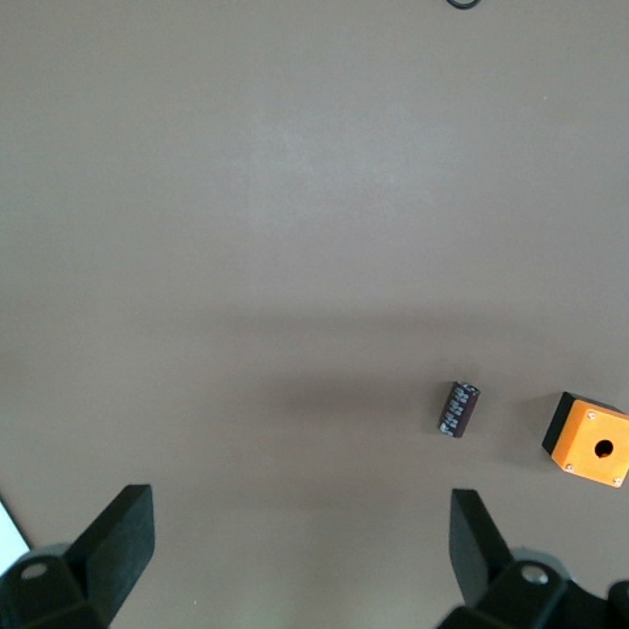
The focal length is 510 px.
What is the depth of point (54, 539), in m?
0.658
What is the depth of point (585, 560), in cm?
65.0
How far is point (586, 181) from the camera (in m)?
0.569
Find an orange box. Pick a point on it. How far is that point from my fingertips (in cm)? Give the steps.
Where the fingertips would meet: pixel (306, 501), depth ≈ 16.4 cm
Orange box: pixel (595, 439), depth ≈ 55.6 cm
Forward = object depth - fingertip depth = 55.6 - 16.4 = 39.2 cm
Right of the fingertips ≈ 29.3 cm
Down from the fingertips ≈ 7.6 cm
Straight-line distance = √(forward² + right² + down²) = √(39.2² + 29.3² + 7.6²) = 49.5 cm
